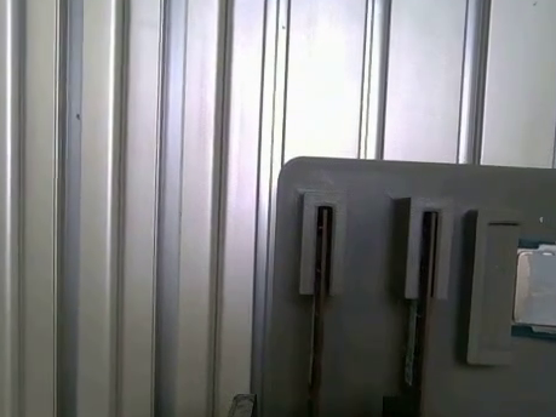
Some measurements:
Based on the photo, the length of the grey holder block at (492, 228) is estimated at 5.7 cm.
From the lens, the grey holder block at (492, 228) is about 17.5 cm away.
